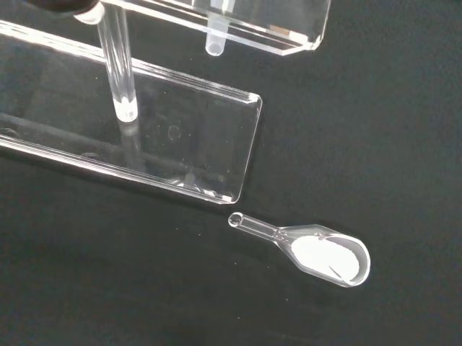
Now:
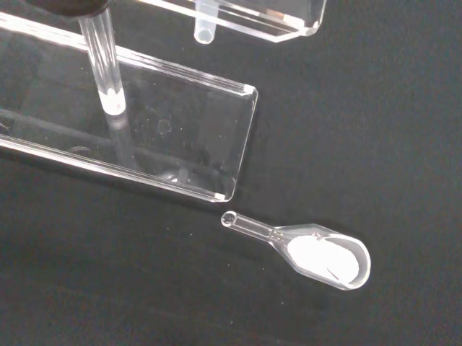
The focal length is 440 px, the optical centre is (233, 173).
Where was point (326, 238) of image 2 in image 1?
[328, 237]
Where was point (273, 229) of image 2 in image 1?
[277, 229]
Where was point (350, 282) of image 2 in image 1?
[351, 280]
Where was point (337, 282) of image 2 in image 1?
[339, 280]
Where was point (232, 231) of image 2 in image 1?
[239, 230]
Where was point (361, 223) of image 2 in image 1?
[361, 223]
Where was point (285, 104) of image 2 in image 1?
[288, 111]
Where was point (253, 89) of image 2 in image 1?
[258, 97]
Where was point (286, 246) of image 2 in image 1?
[290, 245]
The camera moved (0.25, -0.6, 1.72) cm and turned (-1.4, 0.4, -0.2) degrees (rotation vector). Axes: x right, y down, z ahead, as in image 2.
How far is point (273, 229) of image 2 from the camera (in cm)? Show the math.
Match in image 1: (277, 229)
Lens distortion: small
With the camera's turn undone = (277, 229) rotated by (1.4, -0.4, 0.2) degrees = (274, 218)
Disparity in y = 218 - 229 = -11 px
Pixels from centre = 218 - 173 = 45 px
Depth = (focal length · move down - pixels from centre · move ahead) / disparity = (440 · (-0.6) - 45 · 1.72) / (-11) = (-264 - 77.4) / (-11) = -341.4 / (-11) = 31.0 cm
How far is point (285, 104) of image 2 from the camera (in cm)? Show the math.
Match in image 1: (288, 111)
Lens distortion: small
With the camera's turn undone = (288, 111) rotated by (1.4, -0.4, 0.2) degrees = (285, 100)
Disparity in y = 100 - 104 = -4 px, too small to triangulate
Depth by eye ≈ 35.1 cm
